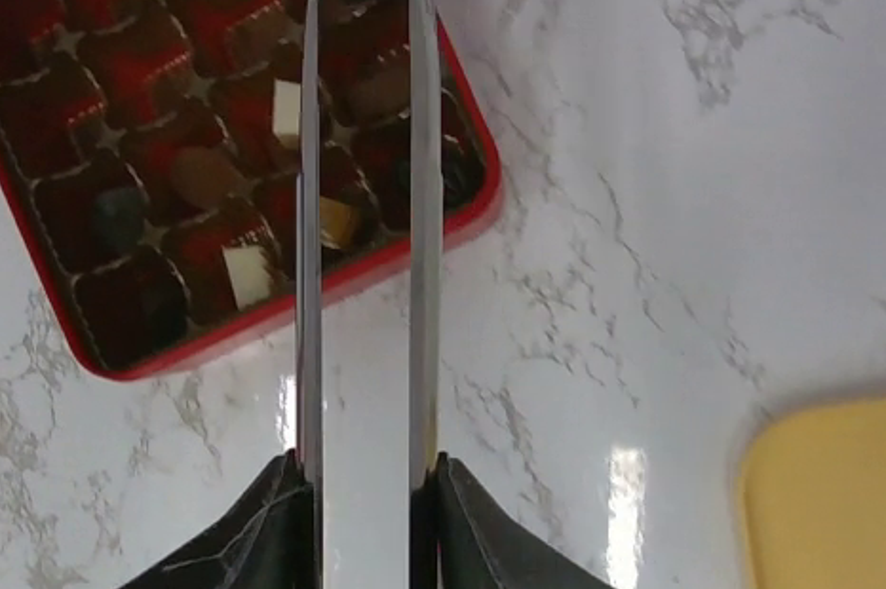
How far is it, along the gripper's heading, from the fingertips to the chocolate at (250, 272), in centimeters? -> 15.4 centimeters
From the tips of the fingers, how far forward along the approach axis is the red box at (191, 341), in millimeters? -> 114 millimeters
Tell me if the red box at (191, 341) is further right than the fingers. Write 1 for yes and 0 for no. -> 0
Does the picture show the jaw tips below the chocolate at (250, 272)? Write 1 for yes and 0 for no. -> 1
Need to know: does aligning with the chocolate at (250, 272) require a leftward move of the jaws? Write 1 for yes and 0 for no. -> 1
